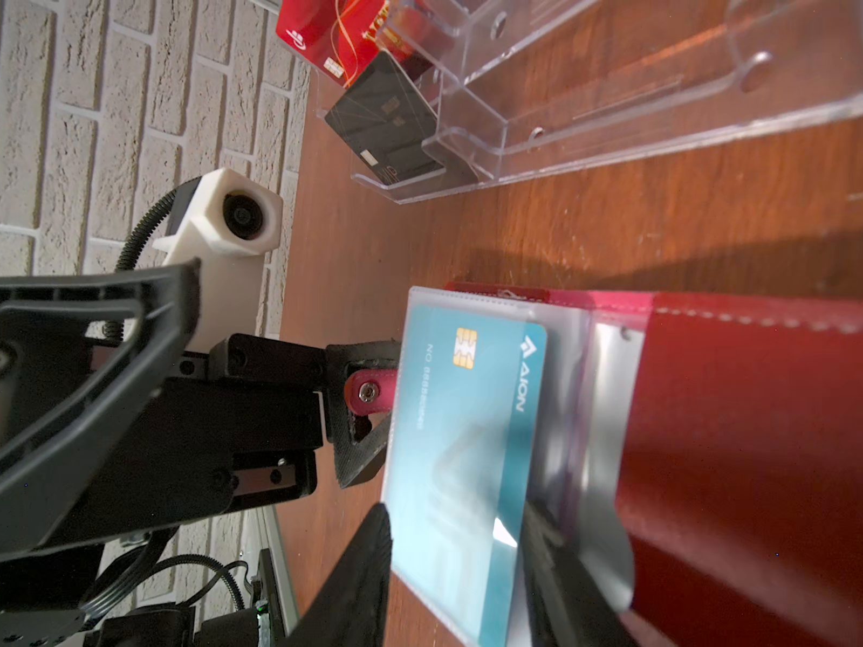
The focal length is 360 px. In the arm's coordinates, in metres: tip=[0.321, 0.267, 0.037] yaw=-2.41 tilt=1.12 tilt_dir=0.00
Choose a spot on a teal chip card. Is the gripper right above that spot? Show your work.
Teal chip card: at (464, 448)
Spot straight below the gripper: (467, 519)
Offset right in the picture: about 0.000 m
Offset up in the picture: about 0.016 m
Picture right, in the arm's axes = (cos(yaw), sin(yaw)) = (cos(-2.41), sin(-2.41)) = (-0.744, -0.668)
Picture up, in the arm's axes = (-sin(yaw), cos(yaw)) = (0.668, -0.744)
Move = offset right * picture right + offset up * picture up = 0.000 * (-0.744, -0.668) + 0.016 * (0.668, -0.744) = (0.011, -0.012) m
Goal = tip + move = (0.321, 0.267) + (0.011, -0.012) = (0.332, 0.255) m
Length of the move = sqrt(0.011^2 + (-0.012)^2) = 0.016 m
Lined up (within 0.02 m)? 0.016 < 0.02, so yes
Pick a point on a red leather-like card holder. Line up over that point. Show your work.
Red leather-like card holder: at (799, 448)
Spot straight below the gripper: (467, 519)
Offset right in the picture: about 0.065 m
Offset up in the picture: about 0.023 m
Picture right, in the arm's axes = (cos(yaw), sin(yaw)) = (cos(-2.41), sin(-2.41)) = (-0.744, -0.668)
Picture up, in the arm's axes = (-sin(yaw), cos(yaw)) = (0.668, -0.744)
Move = offset right * picture right + offset up * picture up = 0.065 * (-0.744, -0.668) + 0.023 * (0.668, -0.744) = (-0.033, -0.061) m
Goal = tip + move = (0.321, 0.267) + (-0.033, -0.061) = (0.288, 0.206) m
Length of the move = sqrt((-0.033)^2 + (-0.061)^2) = 0.069 m
Already lined up (within 0.02 m)? 0.069 >= 0.02, so no
